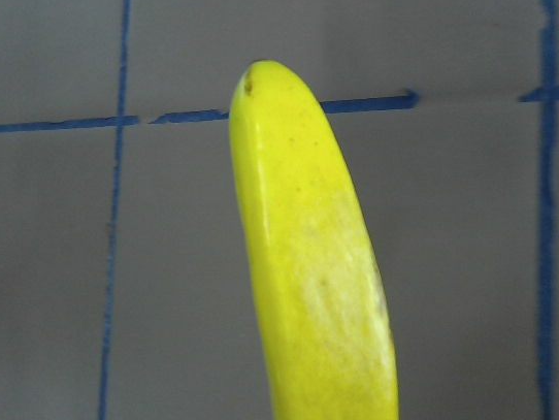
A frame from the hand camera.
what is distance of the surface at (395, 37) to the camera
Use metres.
0.370 metres
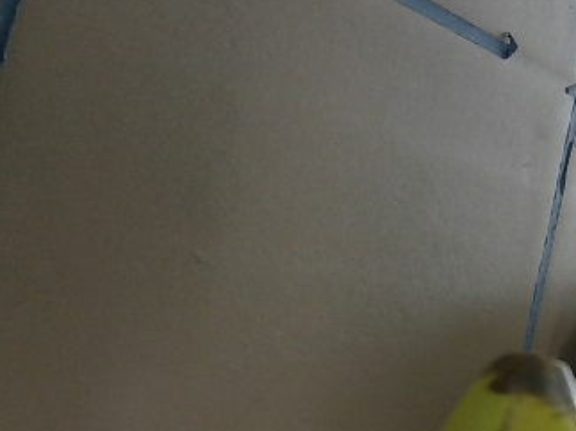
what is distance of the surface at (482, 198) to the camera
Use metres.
0.528 metres
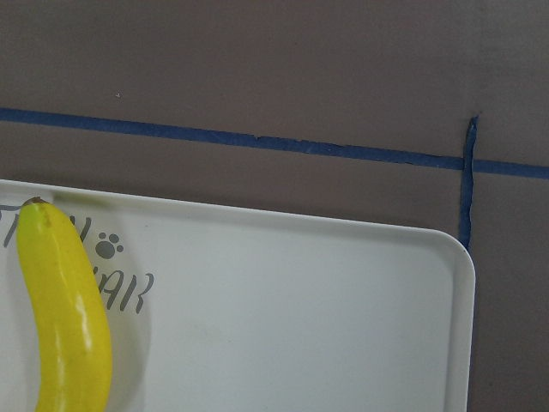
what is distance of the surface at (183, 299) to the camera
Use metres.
0.292 metres
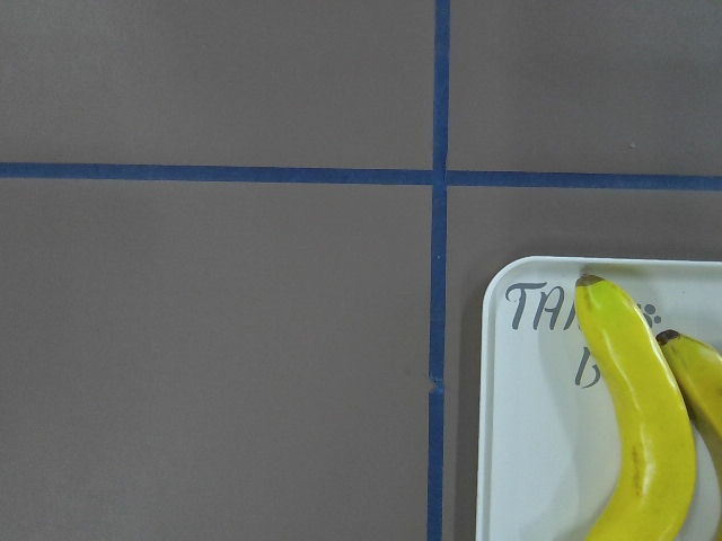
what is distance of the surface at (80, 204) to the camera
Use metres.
0.341 metres
